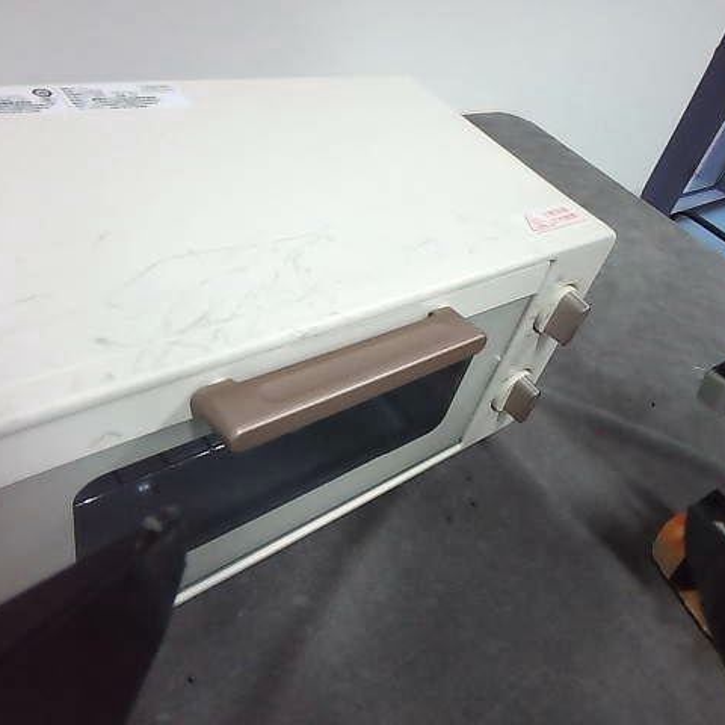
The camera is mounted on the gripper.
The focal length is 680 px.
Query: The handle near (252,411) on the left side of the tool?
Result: Yes
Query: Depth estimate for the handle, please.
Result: 24.6 centimetres
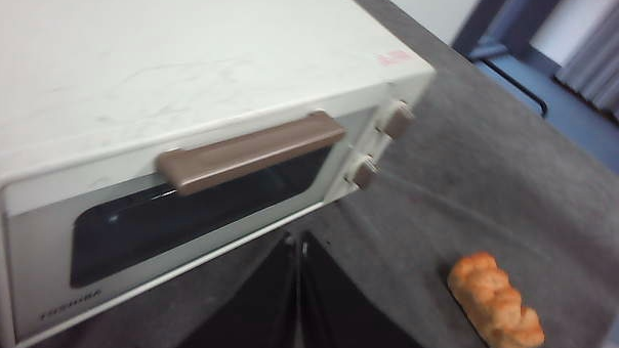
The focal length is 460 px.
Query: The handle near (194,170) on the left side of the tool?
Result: Yes
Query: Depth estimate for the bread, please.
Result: 45.5 centimetres
